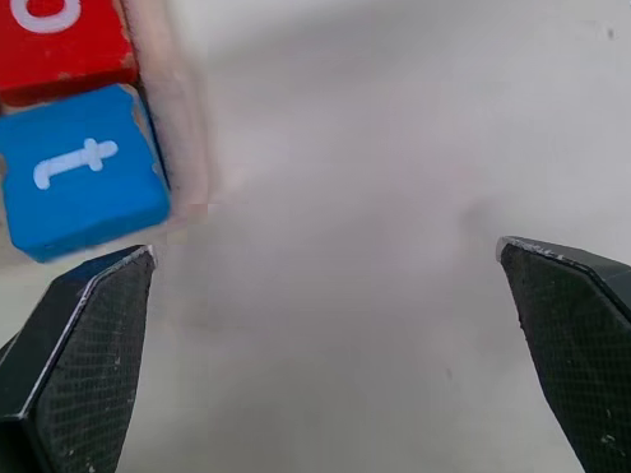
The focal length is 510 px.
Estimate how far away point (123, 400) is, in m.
0.080
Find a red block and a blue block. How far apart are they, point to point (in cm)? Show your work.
Red block: at (50, 21), depth: about 11.0 cm
Blue block: at (83, 179), depth: about 10.2 cm
Gap in the image plane: about 3.8 cm
Depth gap = 11.0 - 10.2 = 0.8 cm
Straight-line distance = sqrt(gap in the image plane^2 + depth gap^2) = sqrt(3.8^2 + 0.8^2) = 3.9 cm
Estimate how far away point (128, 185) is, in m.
0.102
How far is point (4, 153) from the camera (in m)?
0.101
